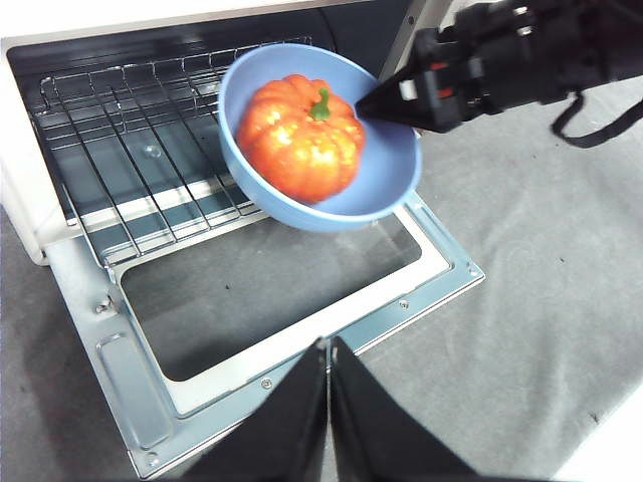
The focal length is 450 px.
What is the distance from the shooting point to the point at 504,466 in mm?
348

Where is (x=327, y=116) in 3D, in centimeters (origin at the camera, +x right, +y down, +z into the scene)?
(-0.1, -8.8, 32.1)

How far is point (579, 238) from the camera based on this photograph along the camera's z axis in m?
0.508

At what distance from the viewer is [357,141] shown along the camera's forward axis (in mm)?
336

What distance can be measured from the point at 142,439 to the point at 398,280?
207 mm

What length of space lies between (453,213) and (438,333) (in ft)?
0.467

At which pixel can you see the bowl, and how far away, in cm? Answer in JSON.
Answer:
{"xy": [387, 186], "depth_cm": 33.8}

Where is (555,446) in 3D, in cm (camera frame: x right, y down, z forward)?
(18.1, 16.4, 36.7)

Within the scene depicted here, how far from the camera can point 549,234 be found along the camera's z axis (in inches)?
19.65

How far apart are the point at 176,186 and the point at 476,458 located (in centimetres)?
31.0

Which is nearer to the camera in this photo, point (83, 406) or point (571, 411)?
point (83, 406)

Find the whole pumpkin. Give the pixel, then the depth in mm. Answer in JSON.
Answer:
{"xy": [299, 137], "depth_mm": 300}

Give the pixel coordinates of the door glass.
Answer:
(271,291)

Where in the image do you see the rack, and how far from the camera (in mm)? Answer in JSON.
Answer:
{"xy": [131, 131], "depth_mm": 393}

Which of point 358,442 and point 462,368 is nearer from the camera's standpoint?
point 358,442

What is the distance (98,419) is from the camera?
294mm

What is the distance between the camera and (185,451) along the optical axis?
0.853ft

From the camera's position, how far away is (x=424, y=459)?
67 mm

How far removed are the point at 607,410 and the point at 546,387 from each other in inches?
2.36

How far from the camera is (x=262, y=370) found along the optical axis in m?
0.298

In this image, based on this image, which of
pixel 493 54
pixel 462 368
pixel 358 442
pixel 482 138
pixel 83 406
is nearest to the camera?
pixel 358 442
